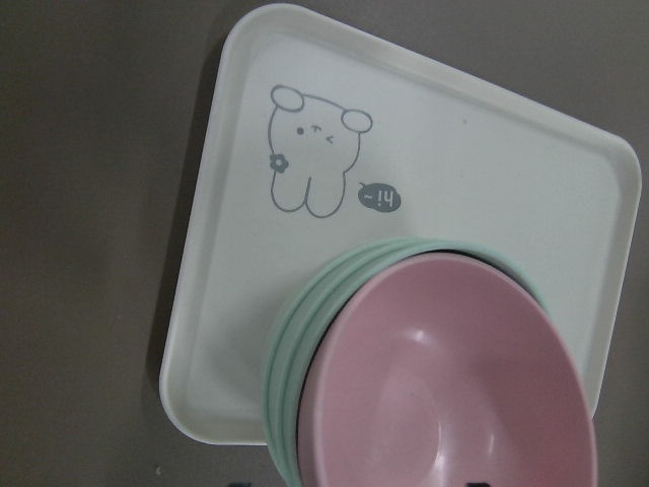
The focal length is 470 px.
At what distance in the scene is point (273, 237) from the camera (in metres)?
0.25

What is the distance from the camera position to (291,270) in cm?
25.6

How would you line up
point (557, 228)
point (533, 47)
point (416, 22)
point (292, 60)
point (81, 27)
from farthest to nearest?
point (557, 228) > point (533, 47) > point (416, 22) > point (292, 60) > point (81, 27)

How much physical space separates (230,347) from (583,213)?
0.26m

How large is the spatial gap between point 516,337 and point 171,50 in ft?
0.70

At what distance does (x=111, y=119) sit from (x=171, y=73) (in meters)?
0.04

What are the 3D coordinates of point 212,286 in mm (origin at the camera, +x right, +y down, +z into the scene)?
(-57, 21, 241)

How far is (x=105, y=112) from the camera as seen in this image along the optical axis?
21.6 centimetres

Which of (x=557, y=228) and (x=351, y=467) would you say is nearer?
(x=351, y=467)

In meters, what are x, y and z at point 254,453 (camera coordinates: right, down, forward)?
(-0.039, 0.114, 0.258)

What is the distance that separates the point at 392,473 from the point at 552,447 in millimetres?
76

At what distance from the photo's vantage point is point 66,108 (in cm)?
21.0

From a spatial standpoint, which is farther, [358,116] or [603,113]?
[603,113]

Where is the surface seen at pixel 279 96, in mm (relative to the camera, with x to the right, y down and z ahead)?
(-23, -77, 245)

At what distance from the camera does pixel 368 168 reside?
0.27 m

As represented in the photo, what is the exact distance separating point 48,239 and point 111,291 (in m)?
0.04

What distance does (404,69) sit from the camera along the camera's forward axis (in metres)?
0.27

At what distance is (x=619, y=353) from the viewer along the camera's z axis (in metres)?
0.37

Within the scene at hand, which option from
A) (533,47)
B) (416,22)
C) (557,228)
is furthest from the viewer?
(557,228)

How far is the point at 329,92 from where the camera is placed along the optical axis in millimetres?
254

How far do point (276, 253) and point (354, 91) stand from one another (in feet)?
0.32

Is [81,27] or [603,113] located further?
[603,113]

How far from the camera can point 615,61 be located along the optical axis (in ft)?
1.10
